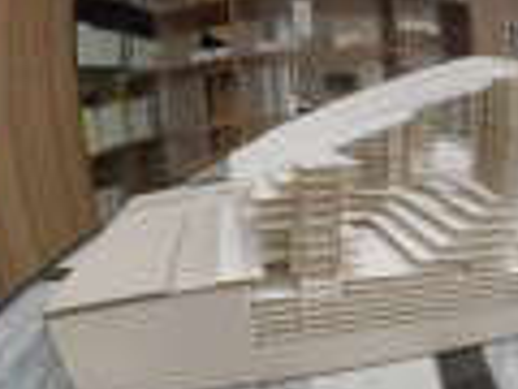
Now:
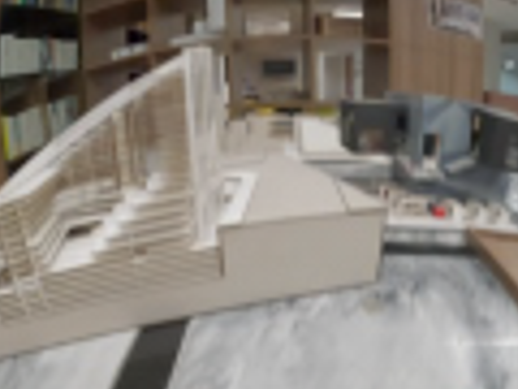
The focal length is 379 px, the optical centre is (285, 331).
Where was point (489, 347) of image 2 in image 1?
out of view
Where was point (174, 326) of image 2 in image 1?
[470, 354]
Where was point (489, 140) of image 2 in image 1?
out of view
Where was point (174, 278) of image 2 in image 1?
[485, 301]
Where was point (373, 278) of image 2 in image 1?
out of view
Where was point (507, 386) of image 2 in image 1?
out of view
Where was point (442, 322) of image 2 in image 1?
out of view
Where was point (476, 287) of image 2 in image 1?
out of view
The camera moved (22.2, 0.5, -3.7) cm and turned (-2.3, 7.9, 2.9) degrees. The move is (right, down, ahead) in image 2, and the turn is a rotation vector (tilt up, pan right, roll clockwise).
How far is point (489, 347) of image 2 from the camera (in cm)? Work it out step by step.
In image 1: out of view, so can't triangulate
Depth by eye ≈ 31.4 cm
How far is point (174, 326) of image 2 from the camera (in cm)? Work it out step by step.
In image 1: (470, 354)
Lens distortion: too large to triangulate
Depth by eye ≈ 35.0 cm
